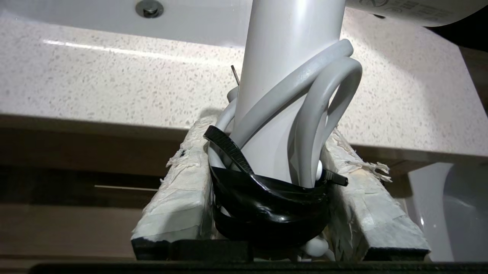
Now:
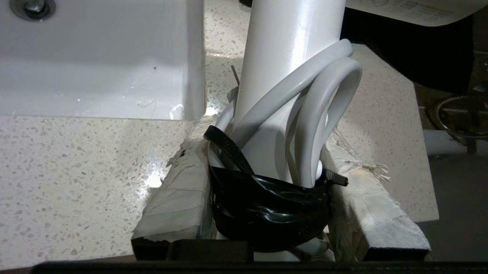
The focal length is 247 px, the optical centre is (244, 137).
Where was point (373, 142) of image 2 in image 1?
[426, 86]
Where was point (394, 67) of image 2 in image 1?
[441, 36]
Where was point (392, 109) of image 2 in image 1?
[443, 65]
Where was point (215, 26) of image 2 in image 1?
out of view
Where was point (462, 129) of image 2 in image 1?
out of view
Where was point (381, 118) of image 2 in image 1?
[433, 70]
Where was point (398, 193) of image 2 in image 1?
[457, 128]
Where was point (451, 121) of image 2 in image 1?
out of view
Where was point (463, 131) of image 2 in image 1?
out of view
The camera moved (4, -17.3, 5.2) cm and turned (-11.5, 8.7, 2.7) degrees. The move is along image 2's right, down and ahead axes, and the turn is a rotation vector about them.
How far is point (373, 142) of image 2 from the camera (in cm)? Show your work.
Match in image 1: (426, 86)
Lens distortion: small
Without the rotation = (426, 86) rotated by (11.5, -8.7, -2.7) degrees = (379, 31)
Shift in y = 31 - 142 = -111 px
Pixels from centre = 31 - 137 = -106 px
Depth = (focal length * move down - pixels from centre * move ahead) / shift = (247 * (-17.3) - (-106) * 5.2) / (-111) = (-4273.1 - (-551.2)) / (-111) = -3721.9 / (-111) = 33.5 cm
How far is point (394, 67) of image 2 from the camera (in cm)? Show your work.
Match in image 1: (441, 36)
Lens distortion: small
Without the rotation = (441, 36) rotated by (11.5, -8.7, -2.7) degrees = (397, -22)
Shift in y = -22 - 67 = -89 px
Pixels from centre = -22 - 137 = -159 px
Depth = (focal length * move down - pixels from centre * move ahead) / shift = (247 * (-17.3) - (-159) * 5.2) / (-89) = (-4273.1 - (-826.8)) / (-89) = -3446.3 / (-89) = 38.7 cm
